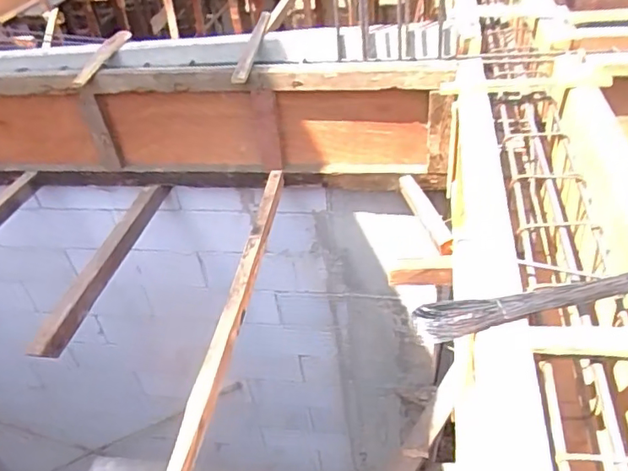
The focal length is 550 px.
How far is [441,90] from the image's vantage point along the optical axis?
1463 millimetres

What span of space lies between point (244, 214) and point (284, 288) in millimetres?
385

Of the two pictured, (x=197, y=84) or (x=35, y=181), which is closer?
(x=197, y=84)

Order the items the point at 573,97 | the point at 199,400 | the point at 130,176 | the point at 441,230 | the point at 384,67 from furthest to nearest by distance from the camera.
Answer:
the point at 130,176
the point at 441,230
the point at 384,67
the point at 573,97
the point at 199,400

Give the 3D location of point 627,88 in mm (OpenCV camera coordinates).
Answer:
(794, -373, 1381)

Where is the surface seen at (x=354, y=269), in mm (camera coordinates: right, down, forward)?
(157, 134, 2155)

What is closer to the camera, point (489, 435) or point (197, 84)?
point (197, 84)

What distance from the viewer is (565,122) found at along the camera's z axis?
1.39 meters

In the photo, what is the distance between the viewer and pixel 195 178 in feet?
6.61

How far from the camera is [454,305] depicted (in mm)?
802

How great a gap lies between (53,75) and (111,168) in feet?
1.21

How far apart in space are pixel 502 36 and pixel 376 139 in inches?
21.56

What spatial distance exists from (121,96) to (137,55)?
14.9 cm

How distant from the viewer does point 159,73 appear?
1791 millimetres

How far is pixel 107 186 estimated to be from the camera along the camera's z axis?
2.10 metres

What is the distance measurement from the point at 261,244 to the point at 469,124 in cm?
67.7

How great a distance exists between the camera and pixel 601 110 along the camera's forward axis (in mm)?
1332

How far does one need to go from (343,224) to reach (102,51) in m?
1.03

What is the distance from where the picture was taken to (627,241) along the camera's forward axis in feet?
3.88

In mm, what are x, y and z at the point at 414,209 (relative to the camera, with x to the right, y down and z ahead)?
(339, -86, 1844)

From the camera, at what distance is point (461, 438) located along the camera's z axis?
2.18m

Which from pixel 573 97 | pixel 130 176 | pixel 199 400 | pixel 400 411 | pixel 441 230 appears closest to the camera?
pixel 199 400

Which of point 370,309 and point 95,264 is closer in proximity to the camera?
point 95,264
